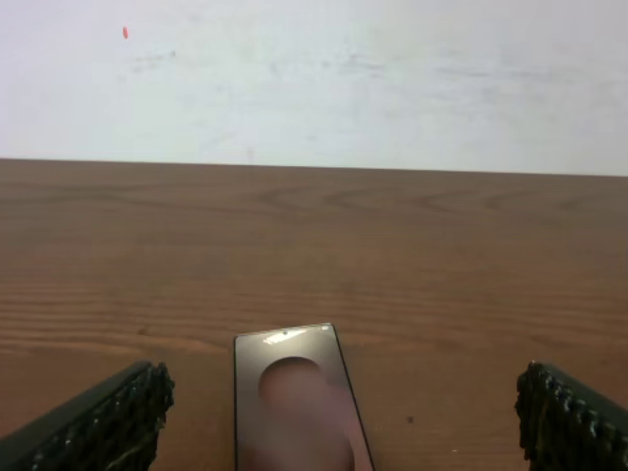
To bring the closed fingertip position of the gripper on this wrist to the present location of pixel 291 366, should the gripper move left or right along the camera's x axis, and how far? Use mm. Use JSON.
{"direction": "left", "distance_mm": 22}

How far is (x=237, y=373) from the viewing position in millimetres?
294

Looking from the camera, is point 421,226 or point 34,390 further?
point 421,226

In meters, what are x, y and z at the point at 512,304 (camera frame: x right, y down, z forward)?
(0.178, 0.062, 0.368)

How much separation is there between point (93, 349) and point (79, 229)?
0.603 feet

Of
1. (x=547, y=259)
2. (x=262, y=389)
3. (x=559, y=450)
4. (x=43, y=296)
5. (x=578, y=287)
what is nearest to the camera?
(x=559, y=450)

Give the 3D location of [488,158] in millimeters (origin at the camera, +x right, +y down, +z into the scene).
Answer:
(262, -114, 617)

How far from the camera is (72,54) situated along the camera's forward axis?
0.534 meters

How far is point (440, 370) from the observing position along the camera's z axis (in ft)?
0.999

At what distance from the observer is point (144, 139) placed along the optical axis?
58.9 centimetres

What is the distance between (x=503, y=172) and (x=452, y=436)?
475 millimetres

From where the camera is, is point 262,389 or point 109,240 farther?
point 109,240

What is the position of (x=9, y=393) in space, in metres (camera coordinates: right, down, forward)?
(-0.196, 0.102, 0.287)

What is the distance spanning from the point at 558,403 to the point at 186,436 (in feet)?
0.781

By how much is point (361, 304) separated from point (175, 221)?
0.760 feet

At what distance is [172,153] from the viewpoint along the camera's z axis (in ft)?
1.972

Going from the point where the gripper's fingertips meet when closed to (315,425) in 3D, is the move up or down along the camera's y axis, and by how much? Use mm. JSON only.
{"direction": "down", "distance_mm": 82}

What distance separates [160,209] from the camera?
497 millimetres

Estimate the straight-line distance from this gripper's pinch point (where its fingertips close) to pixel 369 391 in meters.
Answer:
0.211

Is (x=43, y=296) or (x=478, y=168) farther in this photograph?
(x=478, y=168)

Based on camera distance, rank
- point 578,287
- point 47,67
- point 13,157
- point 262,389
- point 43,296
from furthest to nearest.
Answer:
point 13,157
point 47,67
point 578,287
point 43,296
point 262,389

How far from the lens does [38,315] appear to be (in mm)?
347

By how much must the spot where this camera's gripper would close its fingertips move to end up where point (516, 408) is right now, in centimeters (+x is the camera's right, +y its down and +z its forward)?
(12.3, 7.7, 16.6)

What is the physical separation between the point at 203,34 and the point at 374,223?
30.9cm

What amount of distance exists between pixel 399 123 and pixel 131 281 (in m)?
0.396

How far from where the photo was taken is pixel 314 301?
368 millimetres

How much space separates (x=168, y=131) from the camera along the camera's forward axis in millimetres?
585
